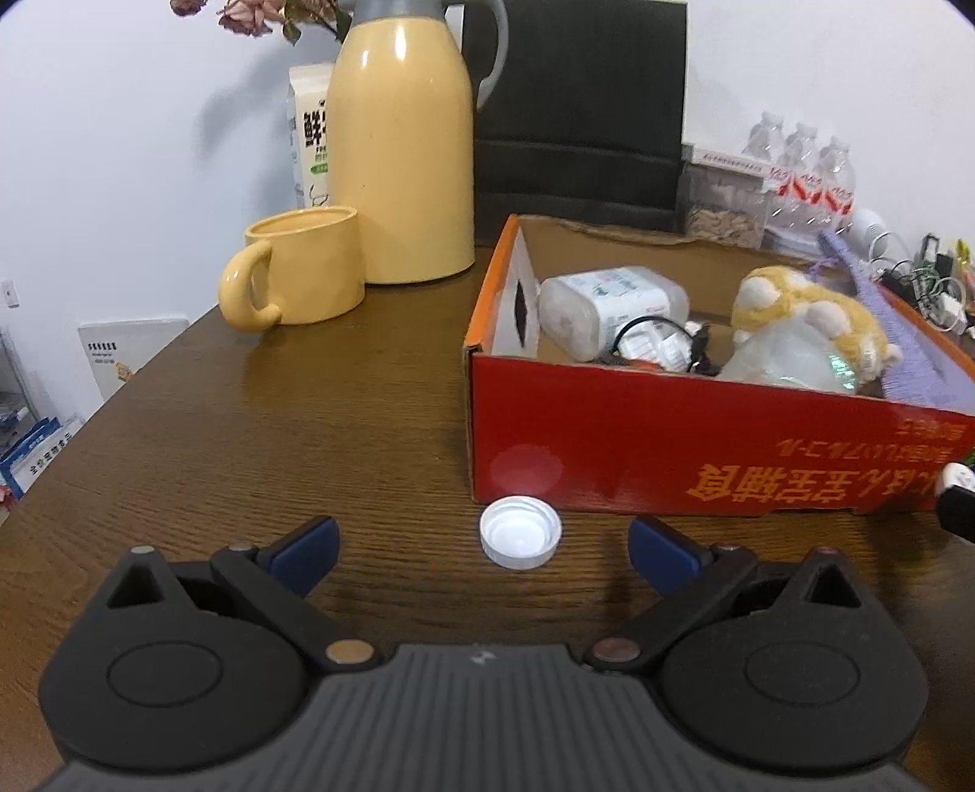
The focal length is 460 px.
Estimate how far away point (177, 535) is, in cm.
16.3
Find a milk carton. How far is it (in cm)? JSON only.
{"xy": [306, 81], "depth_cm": 36.7}
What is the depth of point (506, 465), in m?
0.167
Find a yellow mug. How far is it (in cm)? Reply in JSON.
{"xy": [299, 270], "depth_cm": 30.7}
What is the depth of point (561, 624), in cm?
14.0
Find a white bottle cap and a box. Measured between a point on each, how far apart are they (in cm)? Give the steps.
White bottle cap: at (519, 526), depth ≈ 16.2 cm
Box: at (556, 430), depth ≈ 15.4 cm
Offset across the image ≈ 3.7 cm
Depth offset = 16.2 - 15.4 = 0.8 cm
Total distance = √(offset across the image² + depth offset²) = √(3.7² + 0.8²) = 3.8 cm
